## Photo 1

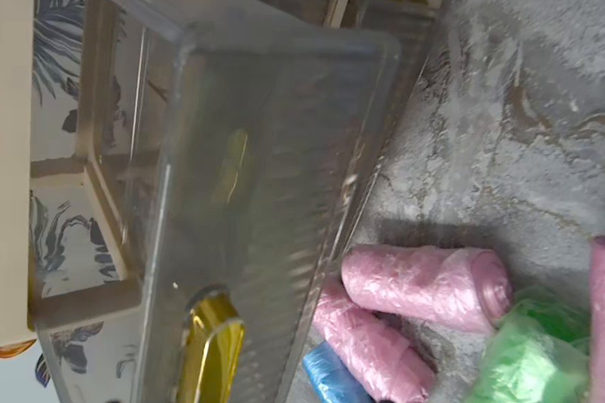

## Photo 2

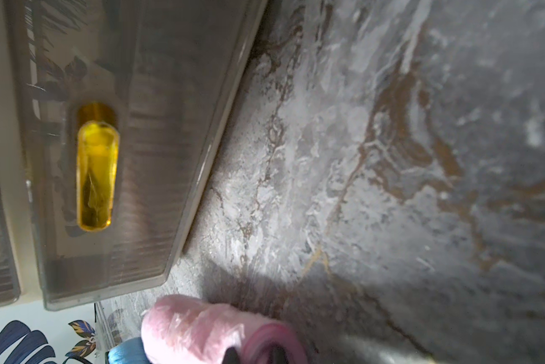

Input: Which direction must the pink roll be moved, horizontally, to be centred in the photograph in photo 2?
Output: right
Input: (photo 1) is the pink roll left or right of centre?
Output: right
